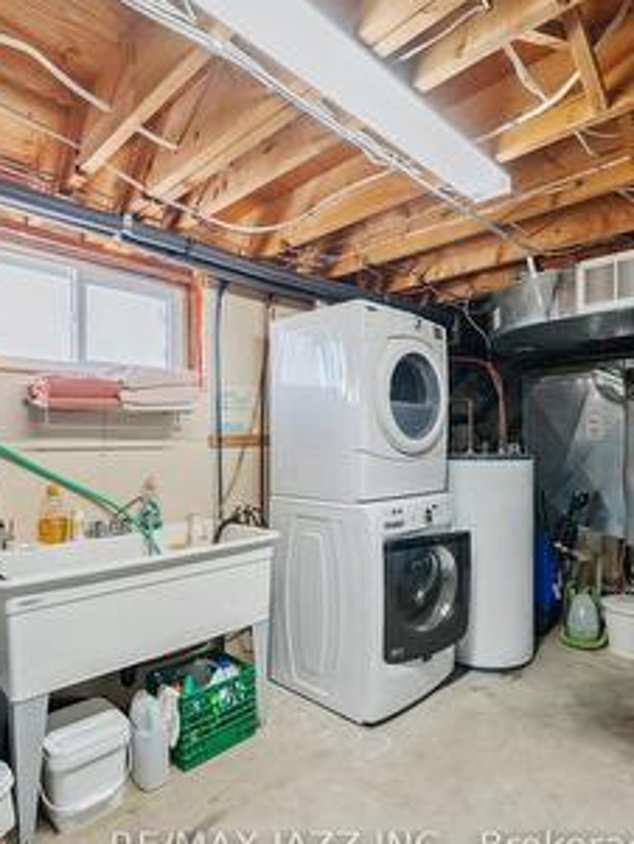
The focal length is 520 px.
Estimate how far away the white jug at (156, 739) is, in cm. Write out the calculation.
Edges: (146, 689), (149, 791)
Actual size ~ 38.7 cm
Apparent size = sqrt((149 - 146)**2 + (791 - 689)**2) = 102 px
Depth = focal length * actual size / apparent size = 520 * 38.7 / 102 = 197.3 cm
